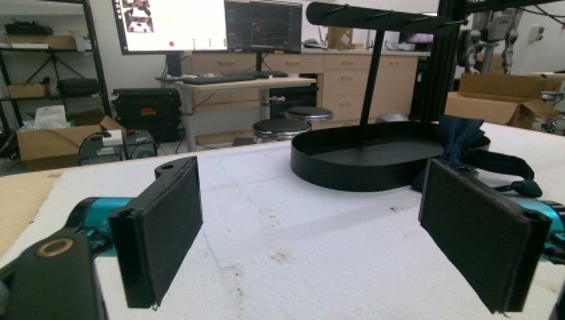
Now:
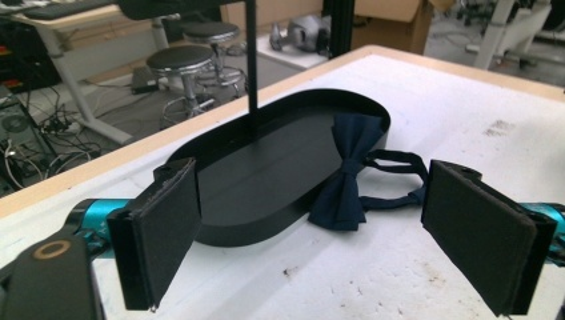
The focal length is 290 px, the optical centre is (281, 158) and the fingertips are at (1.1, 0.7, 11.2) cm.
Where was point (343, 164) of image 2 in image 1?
[446, 149]
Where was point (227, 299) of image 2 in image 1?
[342, 213]
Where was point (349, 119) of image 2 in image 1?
[453, 120]
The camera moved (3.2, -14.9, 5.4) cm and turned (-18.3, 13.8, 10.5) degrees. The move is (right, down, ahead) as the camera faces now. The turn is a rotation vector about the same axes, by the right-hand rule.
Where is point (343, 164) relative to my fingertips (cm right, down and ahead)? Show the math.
In image 1: (446, 149)
Lens distortion: small
Without the rotation = (446, 149) rotated by (18.3, -13.8, -10.5) degrees = (359, 34)
Shift in y = 34 - 164 = -130 px
Pixels from centre = 34 - 158 = -124 px
Depth = (focal length * move down - pixels from centre * move ahead) / shift = (290 * (-14.9) - (-124) * 5.4) / (-130) = (-4321 - (-669.6)) / (-130) = -3651.4 / (-130) = 28.1 cm
Right of the camera = (x - centre x) * depth / focal length = (343 - 281) * 28.1 / 290 = 6.0 cm
Down from the camera = (y - centre y) * depth / focal length = (164 - 158) * 28.1 / 290 = 0.6 cm
From the fingertips = (right, down, depth) - fingertips = (6.0, 0.6, 28.1) - (1.1, 0.7, 11.2) = (4.9, -0.1, 16.9) cm
Is that point where the fingertips would close? no
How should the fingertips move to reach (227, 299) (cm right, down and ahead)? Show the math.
In image 1: (342, 213)
Lens distortion: small
Without the rotation = (342, 213) rotated by (18.3, -13.8, -10.5) degrees = (271, 114)
Shift in y = 114 - 299 = -185 px
Pixels from centre = 114 - 158 = -44 px
Depth = (focal length * move down - pixels from centre * move ahead) / shift = (290 * (-14.9) - (-44) * 5.4) / (-185) = (-4321 - (-237.6)) / (-185) = -4083.4 / (-185) = 22.1 cm
Right of the camera = (x - centre x) * depth / focal length = (227 - 281) * 22.1 / 290 = -4.1 cm
Down from the camera = (y - centre y) * depth / focal length = (299 - 158) * 22.1 / 290 = 10.7 cm
From the fingertips = (right, down, depth) - fingertips = (-4.1, 10.7, 22.1) - (1.1, 0.7, 11.2) = (-5.2, 10.0, 10.9) cm
Is that point where the fingertips would close? no
